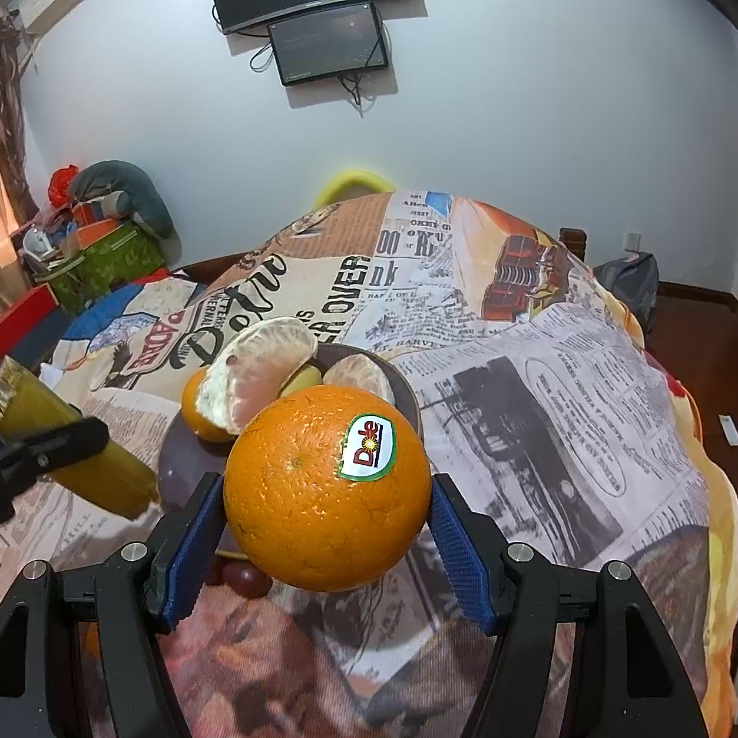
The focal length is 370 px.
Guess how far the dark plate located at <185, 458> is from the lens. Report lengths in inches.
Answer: Looks like 10.3 inches.
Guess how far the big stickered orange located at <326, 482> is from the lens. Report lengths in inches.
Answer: Looks like 3.5 inches.
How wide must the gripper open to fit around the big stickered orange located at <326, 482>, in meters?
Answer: About 0.059 meters, judging by the image.
